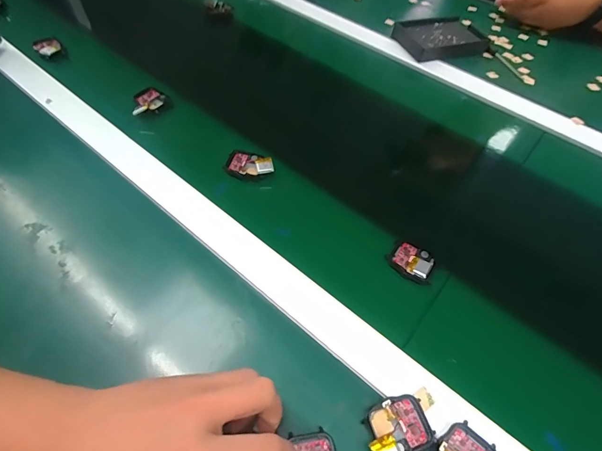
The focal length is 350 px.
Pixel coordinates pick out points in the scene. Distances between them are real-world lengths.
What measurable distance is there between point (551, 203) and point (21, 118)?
1.177 m

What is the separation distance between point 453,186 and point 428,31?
59.5 cm

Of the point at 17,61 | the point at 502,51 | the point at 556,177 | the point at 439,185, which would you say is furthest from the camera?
the point at 439,185

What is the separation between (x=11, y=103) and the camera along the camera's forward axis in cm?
48.6

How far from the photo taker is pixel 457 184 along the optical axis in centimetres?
109.0

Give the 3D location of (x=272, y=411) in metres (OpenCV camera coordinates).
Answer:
(-0.019, 0.125, 0.240)

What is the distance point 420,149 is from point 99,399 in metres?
1.013

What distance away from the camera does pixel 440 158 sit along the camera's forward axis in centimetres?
106.5

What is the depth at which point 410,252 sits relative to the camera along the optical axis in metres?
0.362

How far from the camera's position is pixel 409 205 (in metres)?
1.132

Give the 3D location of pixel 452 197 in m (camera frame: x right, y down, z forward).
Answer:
(0.462, -0.085, 1.096)

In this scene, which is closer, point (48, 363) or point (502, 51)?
point (48, 363)

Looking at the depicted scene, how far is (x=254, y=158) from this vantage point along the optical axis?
412 millimetres

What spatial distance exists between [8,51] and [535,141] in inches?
45.52

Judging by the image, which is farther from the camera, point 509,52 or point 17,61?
point 509,52

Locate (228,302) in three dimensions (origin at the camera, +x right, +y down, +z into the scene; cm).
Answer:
(-21.5, 22.6, 103.7)

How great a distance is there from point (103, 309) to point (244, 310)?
30.48 inches

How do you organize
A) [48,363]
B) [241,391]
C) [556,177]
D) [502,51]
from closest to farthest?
[241,391]
[48,363]
[502,51]
[556,177]

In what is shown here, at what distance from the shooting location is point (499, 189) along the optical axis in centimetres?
104.1

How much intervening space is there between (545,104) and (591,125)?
68mm

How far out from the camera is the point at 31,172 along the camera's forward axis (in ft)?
1.885

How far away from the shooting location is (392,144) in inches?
41.06

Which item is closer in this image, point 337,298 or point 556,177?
point 556,177
